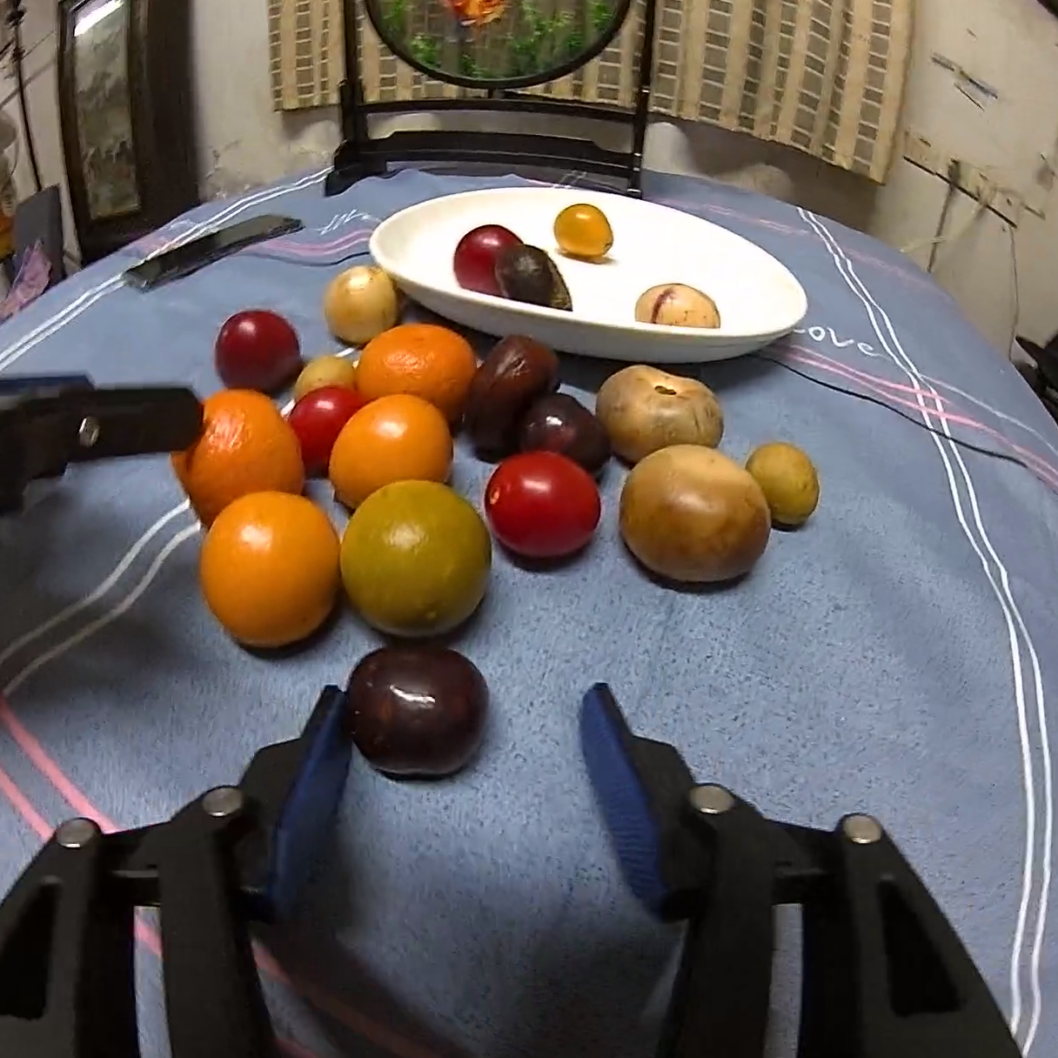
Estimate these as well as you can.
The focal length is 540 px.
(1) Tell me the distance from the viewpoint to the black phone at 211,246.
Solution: 36.0 cm.
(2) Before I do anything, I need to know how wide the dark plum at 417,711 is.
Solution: 2.9 cm.
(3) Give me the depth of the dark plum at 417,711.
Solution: 10.4 cm.
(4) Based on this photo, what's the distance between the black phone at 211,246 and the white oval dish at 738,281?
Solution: 41.0 cm.
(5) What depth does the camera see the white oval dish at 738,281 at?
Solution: 27.7 cm.
